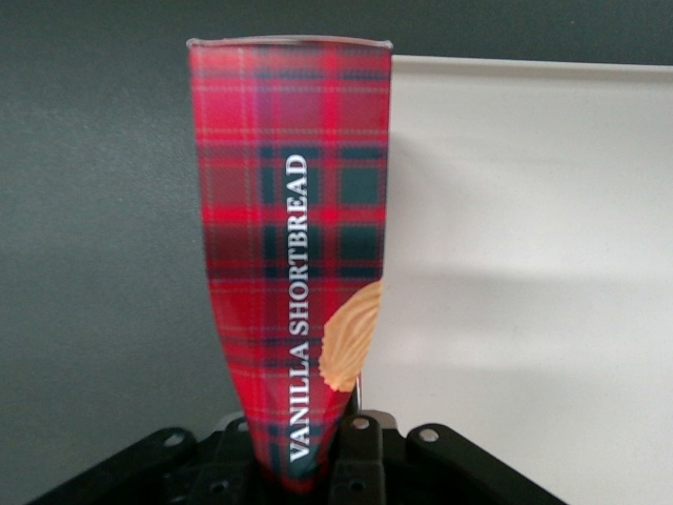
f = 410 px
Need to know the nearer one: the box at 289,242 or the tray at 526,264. the box
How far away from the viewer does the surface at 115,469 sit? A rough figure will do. 10 centimeters
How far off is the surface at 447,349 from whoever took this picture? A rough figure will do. 23 centimeters
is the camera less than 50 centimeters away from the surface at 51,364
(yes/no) yes
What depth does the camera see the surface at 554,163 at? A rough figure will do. 22 centimeters
